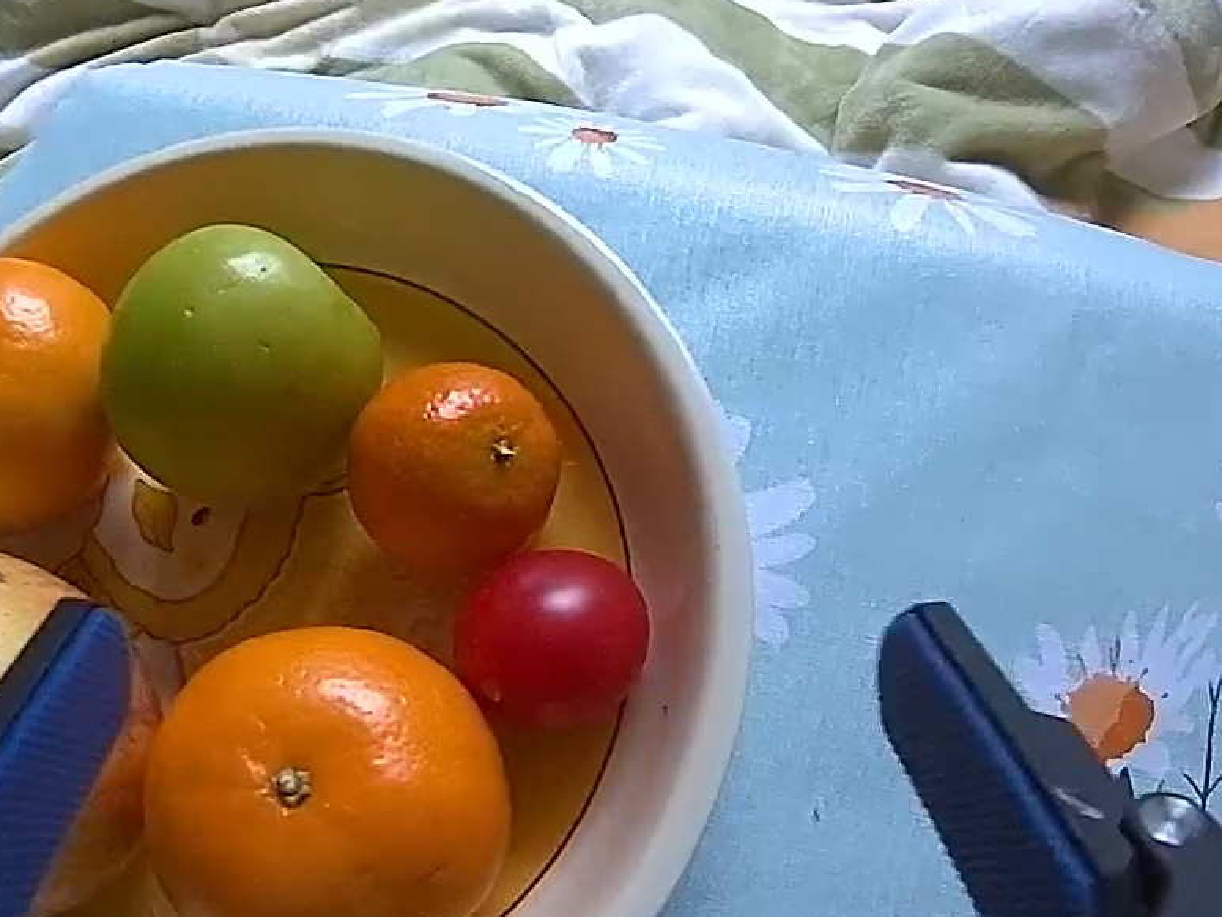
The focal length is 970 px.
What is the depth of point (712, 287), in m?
0.211
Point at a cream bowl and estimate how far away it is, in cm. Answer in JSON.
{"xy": [699, 473], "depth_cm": 15.3}
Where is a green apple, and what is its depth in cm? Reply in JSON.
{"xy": [243, 363], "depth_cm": 16.0}
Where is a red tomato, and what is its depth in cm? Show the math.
Position in the image: (550, 638)
Endpoints: (452, 638), (651, 638)
Size in the image = 651 - 452 = 199 px
Actual size: about 3.2 cm
Depth = focal length * actual size / size in the image = 970 * 3.2 / 199 = 15.6 cm
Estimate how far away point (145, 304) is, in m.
0.164
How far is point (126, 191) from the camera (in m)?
0.207
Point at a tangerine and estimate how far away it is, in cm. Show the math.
Position in the image: (455, 465)
Endpoints: (367, 534), (538, 399)
Size in the image = sqrt((538 - 367)^2 + (534 - 399)^2) = 218 px
Actual size: about 3.7 cm
Depth = focal length * actual size / size in the image = 970 * 3.7 / 218 = 16.5 cm
